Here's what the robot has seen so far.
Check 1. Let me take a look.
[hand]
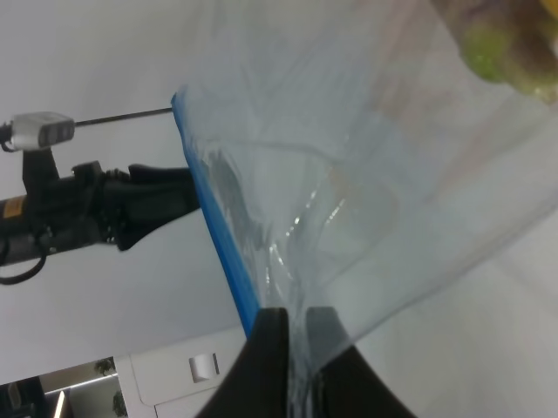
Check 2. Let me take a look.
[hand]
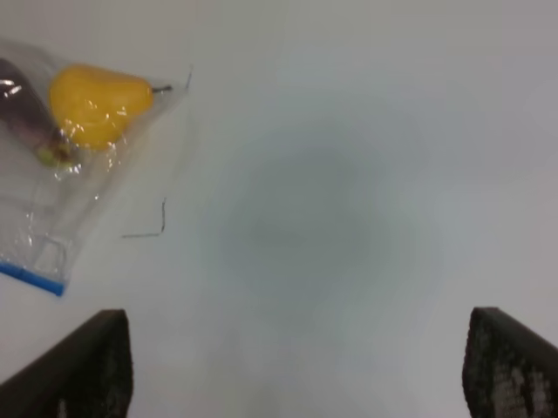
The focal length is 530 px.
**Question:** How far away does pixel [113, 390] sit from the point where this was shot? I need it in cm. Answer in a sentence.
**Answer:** Measured from the camera, pixel [113, 390] is 11.0 cm away.

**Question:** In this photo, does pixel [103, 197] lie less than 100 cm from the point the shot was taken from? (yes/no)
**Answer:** Yes.

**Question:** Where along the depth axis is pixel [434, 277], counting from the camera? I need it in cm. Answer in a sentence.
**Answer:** The camera's distance to pixel [434, 277] comes out to 41.6 cm.

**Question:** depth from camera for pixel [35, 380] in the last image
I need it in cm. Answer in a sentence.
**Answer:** From the lens, pixel [35, 380] in the last image is about 8.8 cm away.

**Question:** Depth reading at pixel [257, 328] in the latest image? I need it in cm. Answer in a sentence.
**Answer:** Pixel [257, 328] in the latest image is at a depth of 39.7 cm.

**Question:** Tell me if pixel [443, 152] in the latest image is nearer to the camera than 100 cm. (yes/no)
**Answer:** Yes.

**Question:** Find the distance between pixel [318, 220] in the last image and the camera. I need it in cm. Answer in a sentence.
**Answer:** The scene depth at pixel [318, 220] in the last image is 45.1 cm.

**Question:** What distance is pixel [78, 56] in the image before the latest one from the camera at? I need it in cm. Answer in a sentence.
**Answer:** The estimated depth of pixel [78, 56] in the image before the latest one from the camera is 61.2 cm.

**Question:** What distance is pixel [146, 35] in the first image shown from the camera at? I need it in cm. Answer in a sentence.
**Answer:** Measured from the camera, pixel [146, 35] in the first image shown is 60.8 cm away.

